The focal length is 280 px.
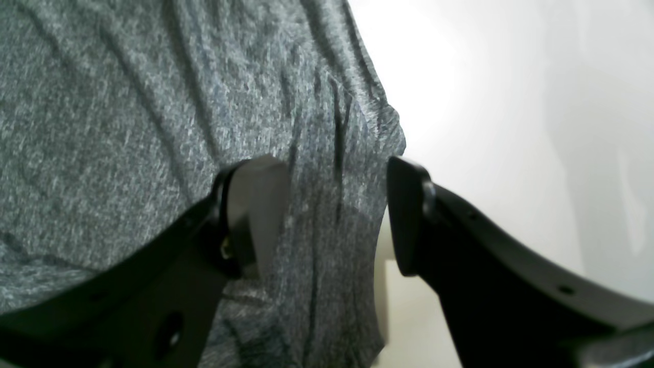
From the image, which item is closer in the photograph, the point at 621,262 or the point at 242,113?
the point at 242,113

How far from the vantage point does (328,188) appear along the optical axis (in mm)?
200

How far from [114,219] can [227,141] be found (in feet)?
0.266

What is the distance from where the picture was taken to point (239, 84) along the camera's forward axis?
0.186 metres

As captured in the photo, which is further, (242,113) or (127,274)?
(242,113)

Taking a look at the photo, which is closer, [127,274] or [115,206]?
[127,274]

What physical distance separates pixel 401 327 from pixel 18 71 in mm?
292

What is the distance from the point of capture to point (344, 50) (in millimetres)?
205

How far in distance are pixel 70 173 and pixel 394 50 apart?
0.229 m

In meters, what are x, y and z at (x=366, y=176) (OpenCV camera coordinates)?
(0.028, -0.006, 0.205)

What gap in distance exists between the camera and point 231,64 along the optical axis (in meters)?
0.185

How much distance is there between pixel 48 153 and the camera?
0.160 m

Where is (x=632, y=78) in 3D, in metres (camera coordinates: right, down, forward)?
(0.314, -0.109, 0.282)

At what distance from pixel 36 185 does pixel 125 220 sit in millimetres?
51

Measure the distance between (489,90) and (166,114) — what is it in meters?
0.248

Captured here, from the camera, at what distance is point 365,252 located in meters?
0.204

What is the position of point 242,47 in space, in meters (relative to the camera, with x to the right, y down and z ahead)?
(-0.058, -0.092, 0.187)

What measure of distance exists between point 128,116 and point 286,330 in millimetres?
169

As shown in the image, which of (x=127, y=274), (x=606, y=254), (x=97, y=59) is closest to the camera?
(x=127, y=274)

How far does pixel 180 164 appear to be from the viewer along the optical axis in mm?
179

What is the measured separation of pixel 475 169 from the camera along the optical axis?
22.7cm

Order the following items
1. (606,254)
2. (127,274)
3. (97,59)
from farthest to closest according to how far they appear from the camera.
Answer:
(606,254) > (97,59) > (127,274)

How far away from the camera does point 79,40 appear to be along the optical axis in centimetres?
16.4
